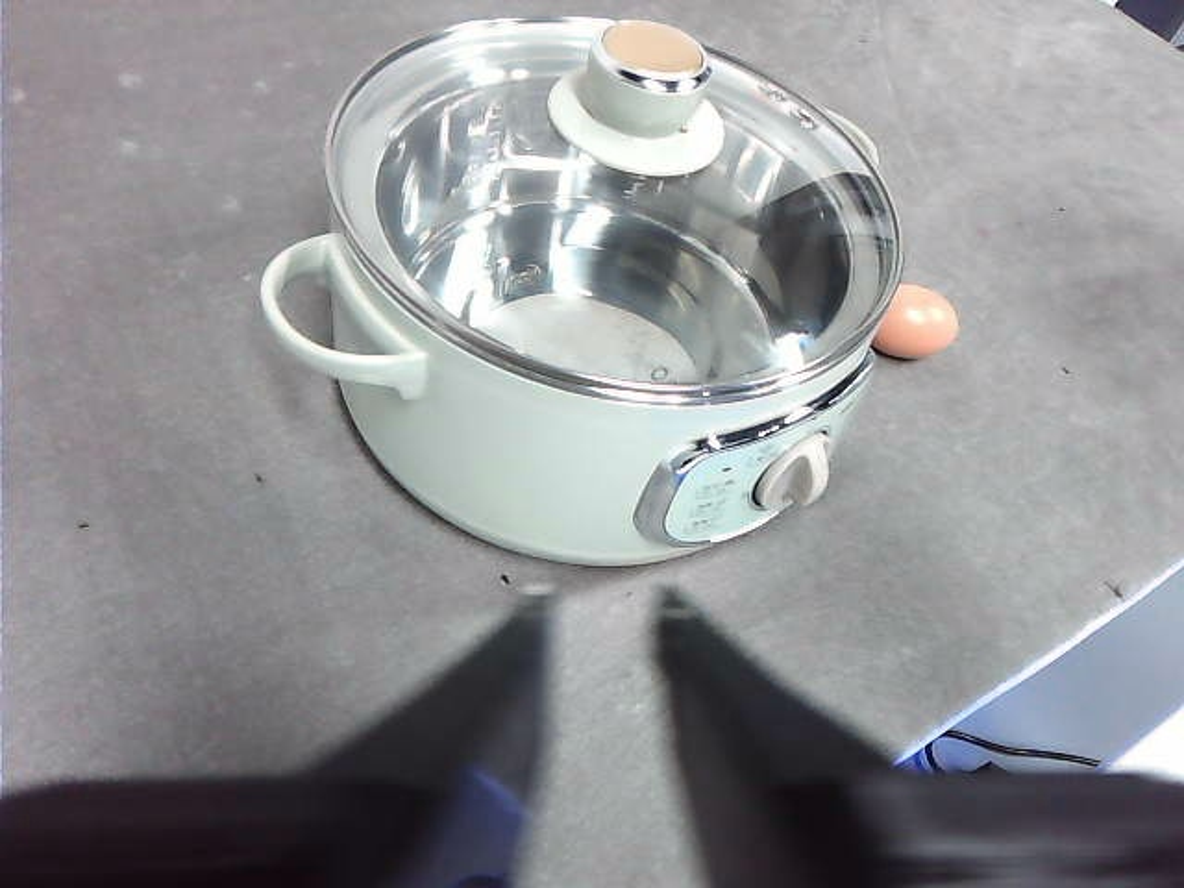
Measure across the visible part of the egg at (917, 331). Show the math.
True span: about 4.3 cm
Edge pixels: (906, 357), (935, 291)
Apparent span = sqrt((935 - 906)^2 + (357 - 291)^2) = 72 px
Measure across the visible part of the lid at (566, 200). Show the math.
True span: about 23.5 cm
Edge pixels: (325, 165), (898, 250)
Apparent span = sqrt((898 - 325)^2 + (250 - 165)^2) = 579 px
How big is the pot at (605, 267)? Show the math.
True span: about 22.5 cm
Edge pixels: (328, 174), (855, 404)
Apparent span = sqrt((855 - 328)^2 + (404 - 174)^2) = 575 px
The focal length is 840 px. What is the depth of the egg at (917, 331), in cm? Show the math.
Depth = focal length * true span / apparent span = 840 * 4.3 / 72 = 50.2 cm
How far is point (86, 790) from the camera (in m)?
0.057
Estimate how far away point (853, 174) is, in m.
0.385
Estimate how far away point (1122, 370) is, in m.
0.550
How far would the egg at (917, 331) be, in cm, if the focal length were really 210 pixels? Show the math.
Depth = focal length * true span / apparent span = 210 * 4.3 / 72 = 12.5 cm
